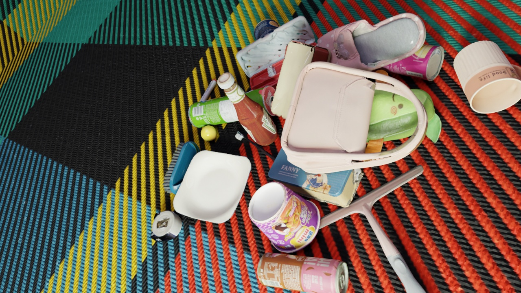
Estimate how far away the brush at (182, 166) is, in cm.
91.5
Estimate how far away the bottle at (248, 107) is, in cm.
80.8
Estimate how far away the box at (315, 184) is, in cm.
72.9
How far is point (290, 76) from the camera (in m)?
0.786
